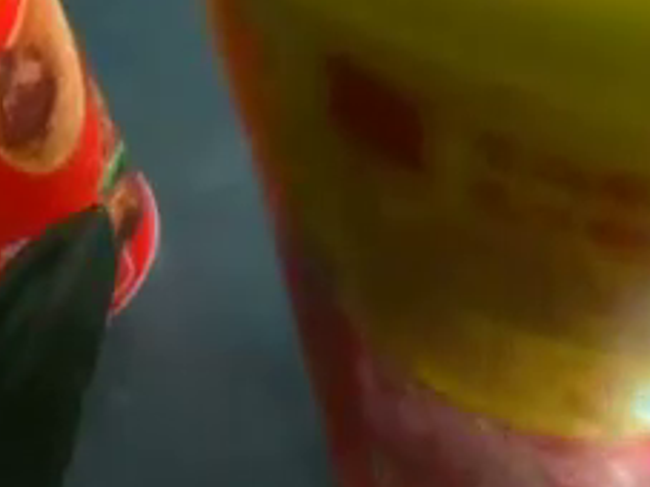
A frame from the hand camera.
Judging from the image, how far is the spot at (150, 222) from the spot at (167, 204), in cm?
1.3 cm
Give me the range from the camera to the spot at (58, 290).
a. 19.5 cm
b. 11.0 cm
b. 11.0 cm
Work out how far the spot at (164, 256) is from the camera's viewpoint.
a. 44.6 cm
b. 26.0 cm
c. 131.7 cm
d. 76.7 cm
b. 26.0 cm
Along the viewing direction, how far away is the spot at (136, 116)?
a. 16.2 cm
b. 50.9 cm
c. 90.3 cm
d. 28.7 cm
d. 28.7 cm
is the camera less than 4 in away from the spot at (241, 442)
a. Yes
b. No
b. No
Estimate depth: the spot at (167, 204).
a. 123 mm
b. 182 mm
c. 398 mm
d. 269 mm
d. 269 mm
